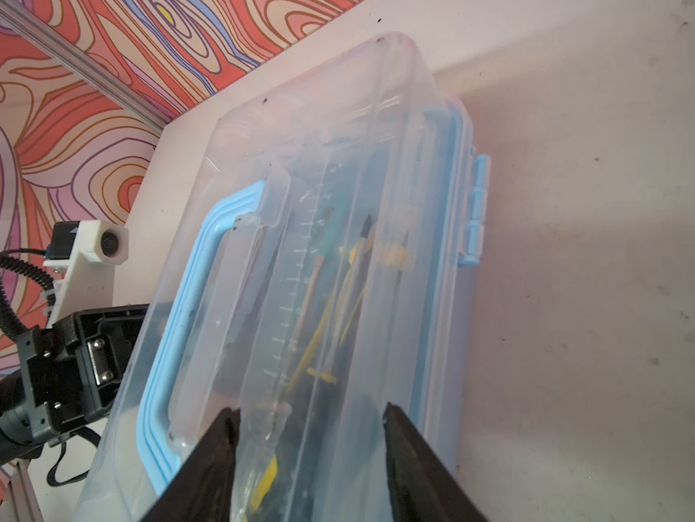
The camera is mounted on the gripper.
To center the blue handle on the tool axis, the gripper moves 6 centimetres left and 5 centimetres down.
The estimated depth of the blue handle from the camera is 13 centimetres.
